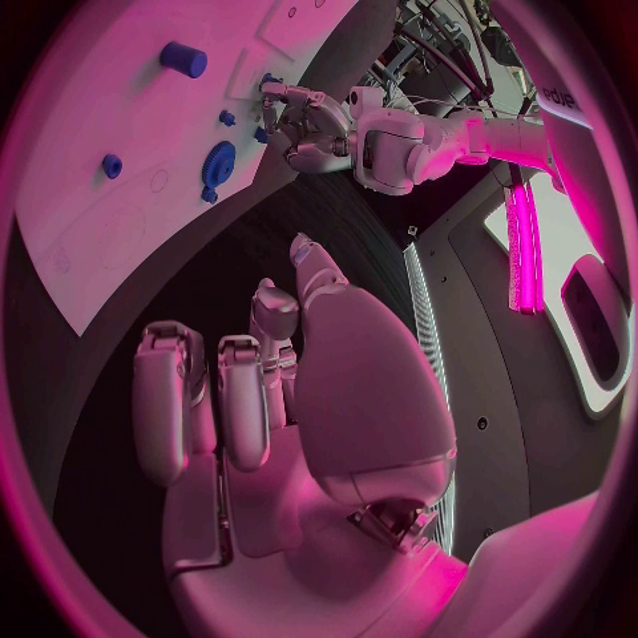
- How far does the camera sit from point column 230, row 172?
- 0.22 m
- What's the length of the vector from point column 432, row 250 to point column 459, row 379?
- 1.58 m
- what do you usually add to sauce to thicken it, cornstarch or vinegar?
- cornstarch
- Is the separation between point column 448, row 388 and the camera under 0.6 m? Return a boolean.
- false
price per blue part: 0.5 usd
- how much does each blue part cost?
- 0.5 usd
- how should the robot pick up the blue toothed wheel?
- grip it gently by its outer edge
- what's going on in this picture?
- a fisheye view past a robot hand shows another robotic hand reaching toward small blue parts on a white surface, all under pinkish light.
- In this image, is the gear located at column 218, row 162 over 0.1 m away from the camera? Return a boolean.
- true
